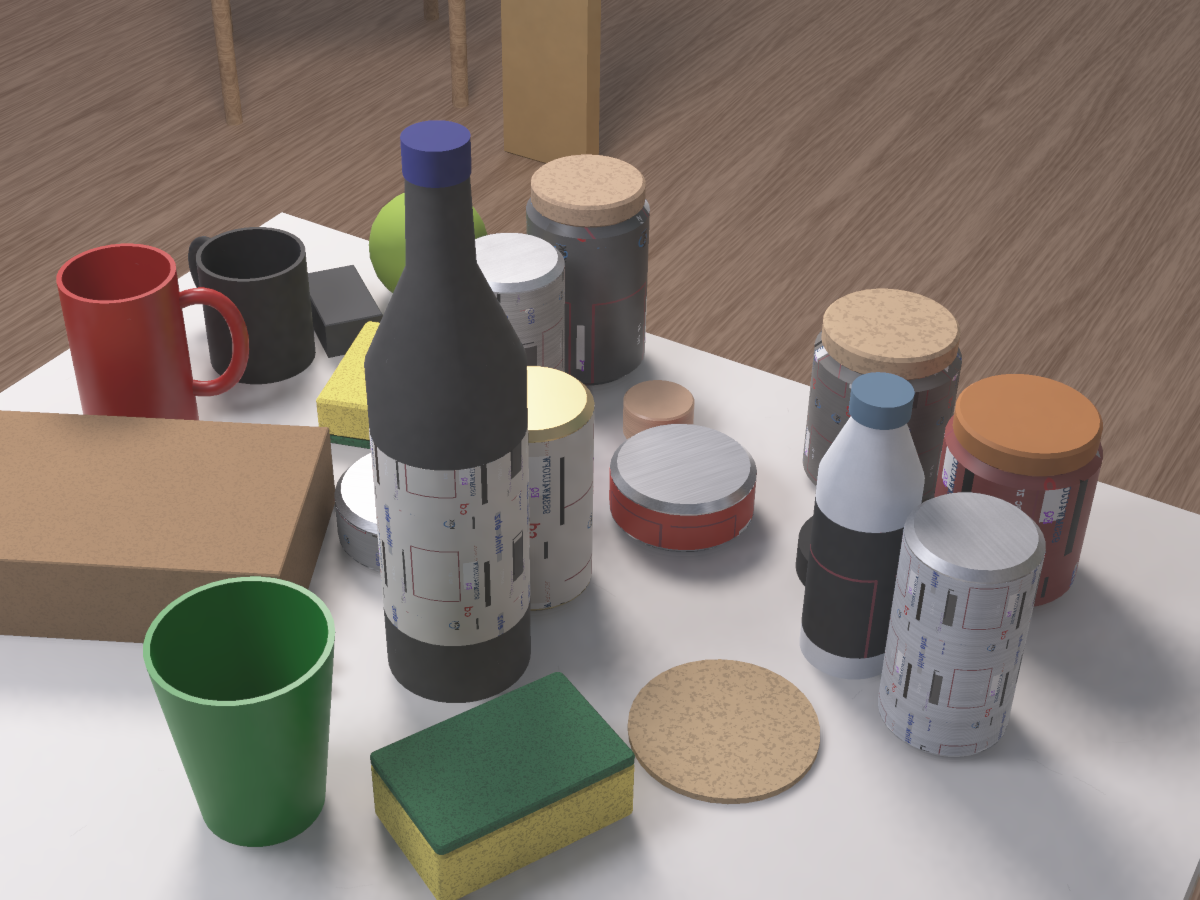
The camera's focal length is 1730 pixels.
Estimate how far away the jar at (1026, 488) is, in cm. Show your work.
Actual span ≈ 8.1 cm
Edge pixels: (939, 468), (1091, 504)
Span in pixels = sqrt((1091 - 939)^2 + (504 - 468)^2) = 156 px
Depth = focal length * actual span / span in pixels = 1730 * 8.1 / 156 = 89.8 cm
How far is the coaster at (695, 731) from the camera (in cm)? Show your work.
Actual span ≈ 9.6 cm
Edge pixels: (628, 731), (819, 731)
Span in pixels = 819 - 628 = 191 px
Depth = focal length * actual span / span in pixels = 1730 * 9.6 / 191 = 87.0 cm
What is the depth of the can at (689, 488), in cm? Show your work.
Actual span ≈ 8.3 cm
Edge pixels: (609, 488), (755, 488)
Span in pixels = 755 - 609 = 146 px
Depth = focal length * actual span / span in pixels = 1730 * 8.3 / 146 = 98.3 cm
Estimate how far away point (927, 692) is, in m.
0.84
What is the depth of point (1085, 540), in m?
1.00
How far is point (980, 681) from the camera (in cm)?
82.7
